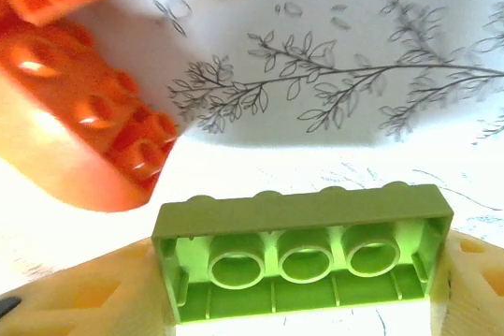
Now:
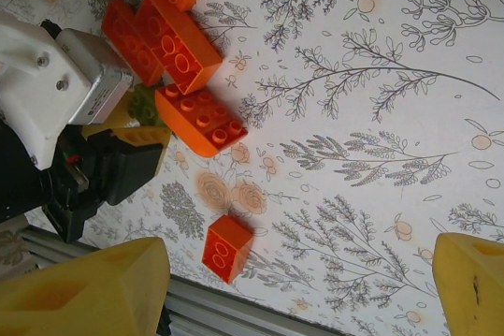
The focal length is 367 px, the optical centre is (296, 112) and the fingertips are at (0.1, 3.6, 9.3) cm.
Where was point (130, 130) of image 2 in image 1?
out of view
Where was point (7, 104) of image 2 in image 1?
out of view
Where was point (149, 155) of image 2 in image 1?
out of view
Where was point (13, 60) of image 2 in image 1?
out of view
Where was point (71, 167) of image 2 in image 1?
out of view
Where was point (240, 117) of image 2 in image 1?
[169, 102]
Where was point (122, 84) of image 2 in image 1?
out of view
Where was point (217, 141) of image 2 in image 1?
[142, 171]
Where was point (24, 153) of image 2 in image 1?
out of view
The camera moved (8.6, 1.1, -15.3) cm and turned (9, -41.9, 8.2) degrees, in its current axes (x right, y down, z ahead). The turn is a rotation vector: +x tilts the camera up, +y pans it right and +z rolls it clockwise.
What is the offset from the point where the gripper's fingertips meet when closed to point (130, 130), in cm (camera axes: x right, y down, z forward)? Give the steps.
Match in image 1: out of view, so can't triangulate
Depth by eye ~ 25.7 cm
Right of the camera = (x - centre x) * depth / focal length = (130 - 296) * 25.7 / 367 = -11.6 cm
Down from the camera = (y - centre y) * depth / focal length = (130 - 112) * 25.7 / 367 = 1.3 cm
Offset = (right, down, depth) - fingertips = (-11.6, 1.3, 25.7) - (0.1, 3.6, 9.3) = (-11.7, -2.3, 16.4) cm
If I closed now, would that point be between the fingertips? no
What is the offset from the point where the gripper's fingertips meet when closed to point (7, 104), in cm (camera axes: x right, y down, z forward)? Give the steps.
Match in image 1: out of view, so can't triangulate
Depth by eye ~ 20.0 cm
Right of the camera ~ -16.0 cm
Down from the camera ~ -0.5 cm
Offset = (right, down, depth) - fingertips = (-16.0, -0.5, 20.0) - (0.1, 3.6, 9.3) = (-16.1, -4.1, 10.7) cm
If I closed now, would that point be between the fingertips? no
